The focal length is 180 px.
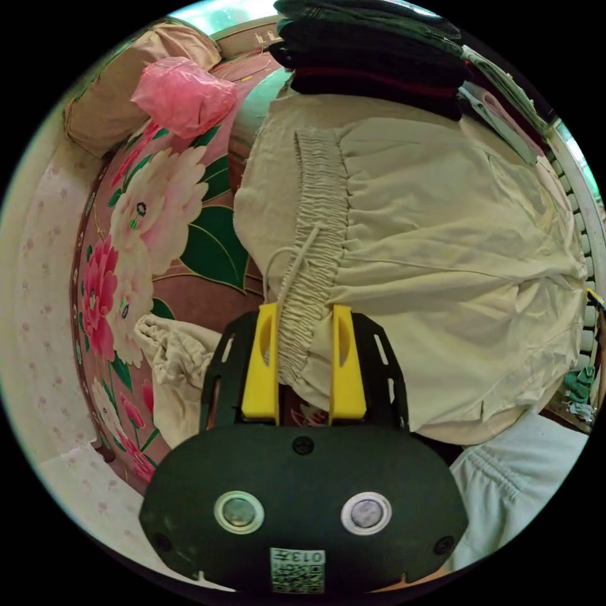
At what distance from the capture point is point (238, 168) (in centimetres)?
19.7

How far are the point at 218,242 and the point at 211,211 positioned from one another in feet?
0.25

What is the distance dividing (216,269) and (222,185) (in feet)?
0.58

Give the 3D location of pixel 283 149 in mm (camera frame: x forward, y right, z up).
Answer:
(188, -32, 218)

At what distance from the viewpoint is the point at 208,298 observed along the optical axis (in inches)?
11.47

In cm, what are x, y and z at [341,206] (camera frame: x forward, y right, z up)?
(17.7, 4.0, 11.2)

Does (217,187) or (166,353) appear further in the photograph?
(217,187)

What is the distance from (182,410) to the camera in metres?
0.27

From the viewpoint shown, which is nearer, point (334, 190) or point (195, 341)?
point (334, 190)

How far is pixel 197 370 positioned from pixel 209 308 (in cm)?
11.4

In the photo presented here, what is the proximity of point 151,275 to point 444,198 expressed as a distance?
578 mm

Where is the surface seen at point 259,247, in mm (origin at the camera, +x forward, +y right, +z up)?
(197, -54, 70)

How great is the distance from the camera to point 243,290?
10.94 inches

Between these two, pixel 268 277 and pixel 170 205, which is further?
pixel 170 205

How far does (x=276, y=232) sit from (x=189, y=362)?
217mm

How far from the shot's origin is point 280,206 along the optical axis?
0.629 feet

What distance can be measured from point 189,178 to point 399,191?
45.1 centimetres

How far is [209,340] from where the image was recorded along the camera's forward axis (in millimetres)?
254

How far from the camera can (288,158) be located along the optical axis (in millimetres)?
188

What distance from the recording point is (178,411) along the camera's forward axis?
276 mm

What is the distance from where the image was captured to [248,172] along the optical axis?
0.19 metres
